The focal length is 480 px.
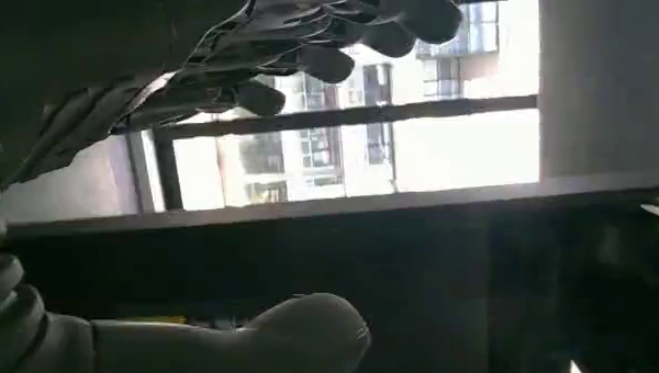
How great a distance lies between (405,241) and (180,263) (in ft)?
0.425

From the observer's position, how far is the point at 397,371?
293mm

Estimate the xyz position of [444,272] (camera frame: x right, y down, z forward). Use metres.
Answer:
(0.067, 0.051, 0.281)

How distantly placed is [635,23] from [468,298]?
2136 millimetres

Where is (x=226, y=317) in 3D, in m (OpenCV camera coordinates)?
(-0.060, 0.077, 0.277)

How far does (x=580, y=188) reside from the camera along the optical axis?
280 mm

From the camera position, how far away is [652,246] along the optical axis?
0.946 feet

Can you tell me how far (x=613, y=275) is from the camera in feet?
0.955

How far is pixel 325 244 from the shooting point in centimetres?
27.1

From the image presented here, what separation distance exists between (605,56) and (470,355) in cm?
208.2

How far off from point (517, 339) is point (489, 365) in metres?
0.024

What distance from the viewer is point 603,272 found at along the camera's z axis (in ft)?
0.952

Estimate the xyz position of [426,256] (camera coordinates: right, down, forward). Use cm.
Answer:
(5.6, 4.1, 27.8)

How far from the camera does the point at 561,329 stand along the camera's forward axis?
29.7cm

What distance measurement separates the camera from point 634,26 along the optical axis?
1.945 metres

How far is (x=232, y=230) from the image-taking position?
0.877ft
